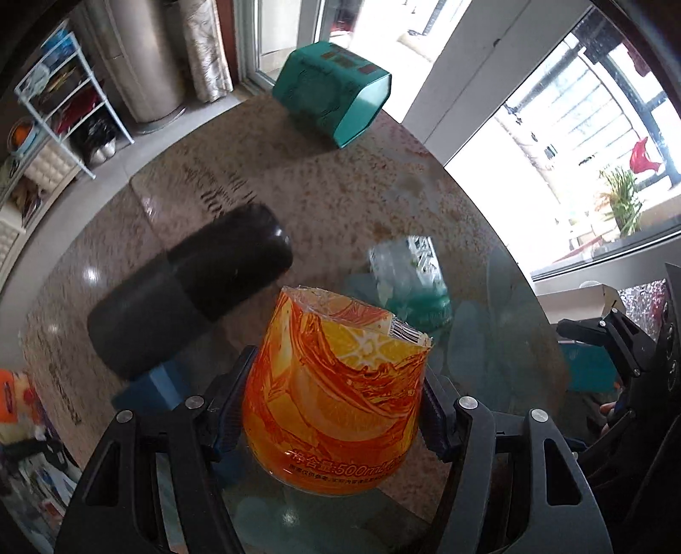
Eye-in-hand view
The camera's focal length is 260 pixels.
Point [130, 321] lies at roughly 14 cm from the camera.
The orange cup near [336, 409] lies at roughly 6 cm from the camera.
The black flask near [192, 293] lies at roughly 16 cm from the camera.
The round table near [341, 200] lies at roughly 27 cm from the camera.
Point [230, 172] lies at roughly 25 cm from the camera.
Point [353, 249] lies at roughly 26 cm from the camera.
